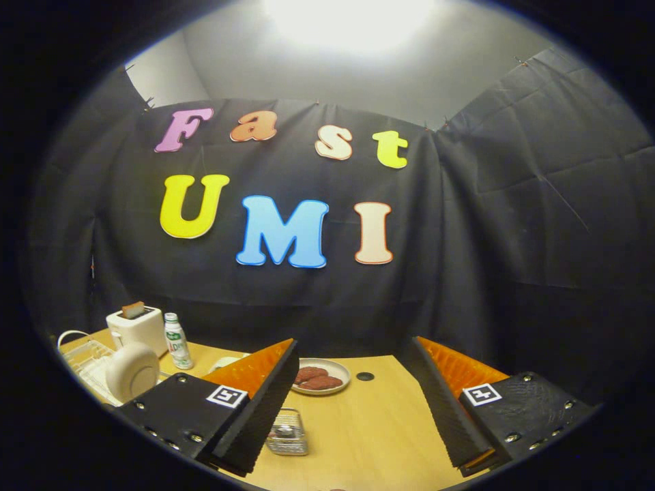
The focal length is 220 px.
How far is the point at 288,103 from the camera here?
37.92 inches

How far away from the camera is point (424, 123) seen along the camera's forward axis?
3.628ft

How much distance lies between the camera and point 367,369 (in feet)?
1.78

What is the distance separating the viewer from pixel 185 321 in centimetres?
69.8

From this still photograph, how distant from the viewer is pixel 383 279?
0.89m

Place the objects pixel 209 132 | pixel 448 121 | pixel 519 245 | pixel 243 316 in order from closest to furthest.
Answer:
1. pixel 519 245
2. pixel 243 316
3. pixel 209 132
4. pixel 448 121

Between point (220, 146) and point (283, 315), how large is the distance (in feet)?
2.90

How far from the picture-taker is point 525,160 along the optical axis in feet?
1.63

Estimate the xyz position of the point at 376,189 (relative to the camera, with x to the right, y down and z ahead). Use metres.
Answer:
(0.216, -0.297, 0.973)

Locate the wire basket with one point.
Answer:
[287,432]

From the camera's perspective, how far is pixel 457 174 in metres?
0.90

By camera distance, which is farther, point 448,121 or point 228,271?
point 448,121

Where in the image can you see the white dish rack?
[83, 358]

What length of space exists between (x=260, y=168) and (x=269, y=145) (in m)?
0.15

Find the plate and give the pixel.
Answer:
(132, 371)

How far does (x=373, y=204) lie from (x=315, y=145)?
0.42m

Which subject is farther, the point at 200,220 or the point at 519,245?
the point at 200,220

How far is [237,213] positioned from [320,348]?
0.69m

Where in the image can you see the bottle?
[175,341]

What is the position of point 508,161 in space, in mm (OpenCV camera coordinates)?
(668, -384, 582)

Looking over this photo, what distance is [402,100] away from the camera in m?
1.05
